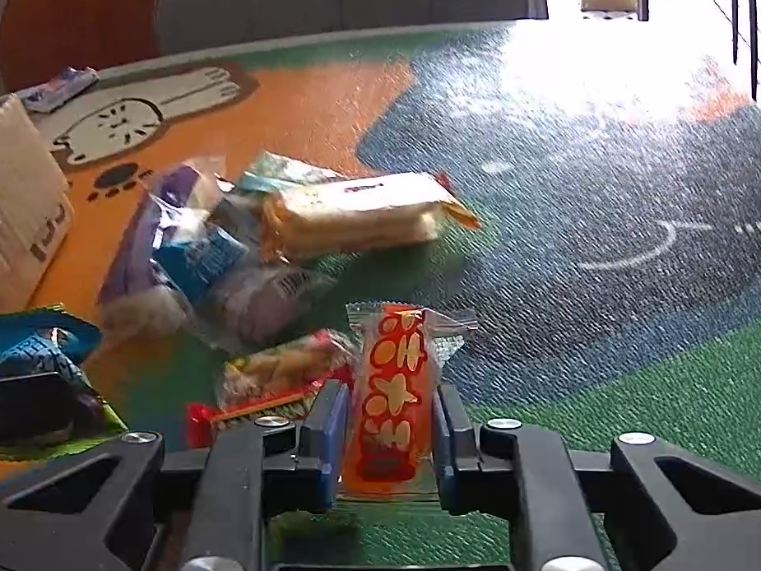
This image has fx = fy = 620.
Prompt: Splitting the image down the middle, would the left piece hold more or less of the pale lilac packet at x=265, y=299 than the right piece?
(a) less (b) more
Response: (b) more

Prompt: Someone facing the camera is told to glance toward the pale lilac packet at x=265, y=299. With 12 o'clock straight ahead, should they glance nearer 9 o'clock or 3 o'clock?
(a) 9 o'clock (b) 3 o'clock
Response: (b) 3 o'clock

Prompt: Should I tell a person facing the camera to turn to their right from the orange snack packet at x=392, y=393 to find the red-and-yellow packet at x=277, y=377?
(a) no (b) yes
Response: (b) yes

